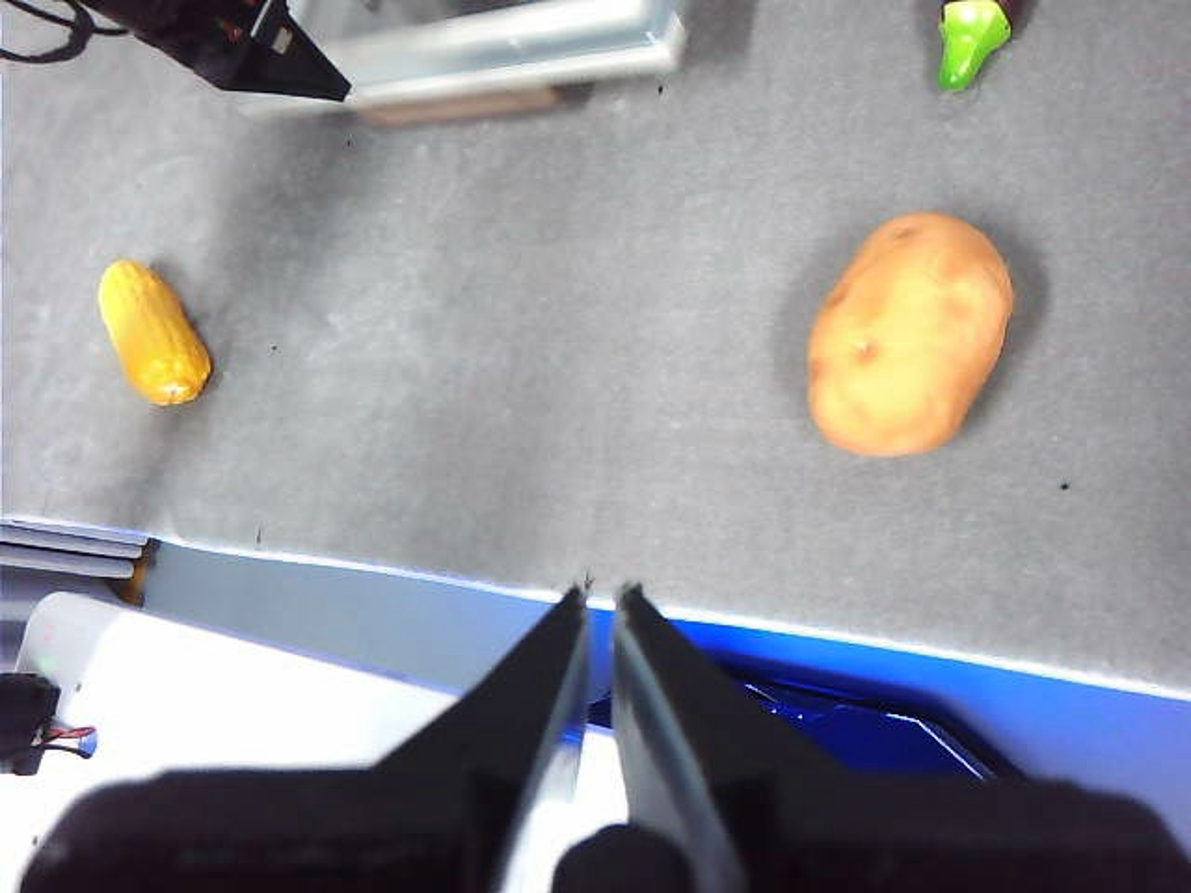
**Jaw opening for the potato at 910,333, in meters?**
0.062 meters.

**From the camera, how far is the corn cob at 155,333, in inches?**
20.6 inches.

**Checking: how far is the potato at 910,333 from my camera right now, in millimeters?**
284 millimeters.

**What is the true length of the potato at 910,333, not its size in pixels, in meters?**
0.091 meters.

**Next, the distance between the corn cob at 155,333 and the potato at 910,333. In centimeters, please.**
45.2 centimeters.

